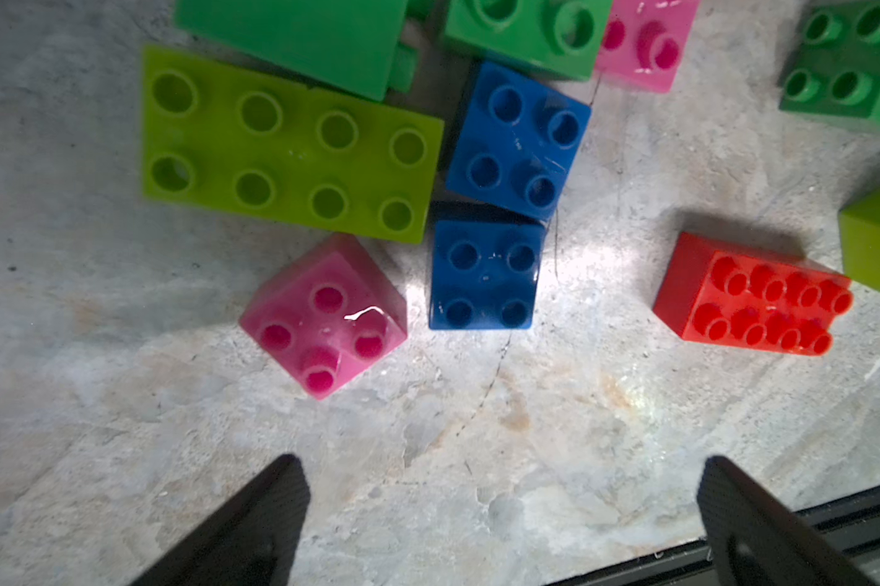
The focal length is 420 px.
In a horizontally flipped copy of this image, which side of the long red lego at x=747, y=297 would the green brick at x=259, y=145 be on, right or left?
right

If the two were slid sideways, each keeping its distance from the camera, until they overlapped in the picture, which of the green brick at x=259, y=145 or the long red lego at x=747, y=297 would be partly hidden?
the long red lego

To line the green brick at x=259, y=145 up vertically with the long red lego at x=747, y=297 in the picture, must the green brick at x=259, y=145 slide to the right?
yes

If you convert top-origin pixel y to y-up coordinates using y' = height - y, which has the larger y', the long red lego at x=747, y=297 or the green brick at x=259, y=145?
the green brick

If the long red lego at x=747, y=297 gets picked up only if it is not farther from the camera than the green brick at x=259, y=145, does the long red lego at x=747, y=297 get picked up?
no

